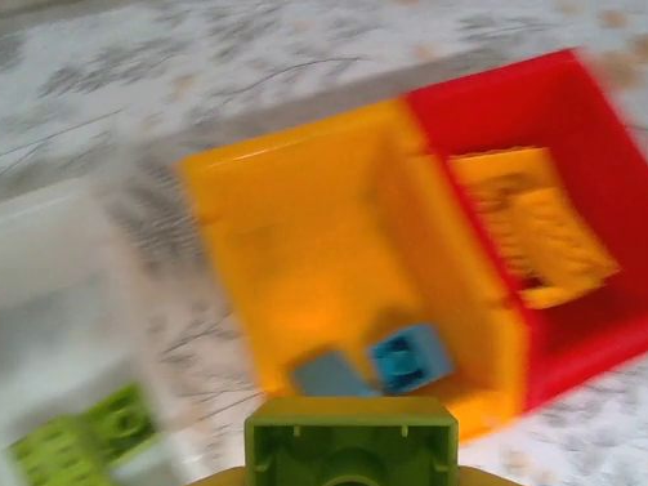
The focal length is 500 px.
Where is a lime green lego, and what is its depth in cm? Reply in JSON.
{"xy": [351, 464], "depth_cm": 7.7}
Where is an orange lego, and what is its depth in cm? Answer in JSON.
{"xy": [530, 226], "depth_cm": 29.3}
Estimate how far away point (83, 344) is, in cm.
28.1
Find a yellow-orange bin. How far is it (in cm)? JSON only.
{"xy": [311, 245], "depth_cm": 31.4}
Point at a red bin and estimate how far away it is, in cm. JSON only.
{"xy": [620, 194], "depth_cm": 29.0}
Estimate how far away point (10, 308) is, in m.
0.282
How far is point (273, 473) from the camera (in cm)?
8.0
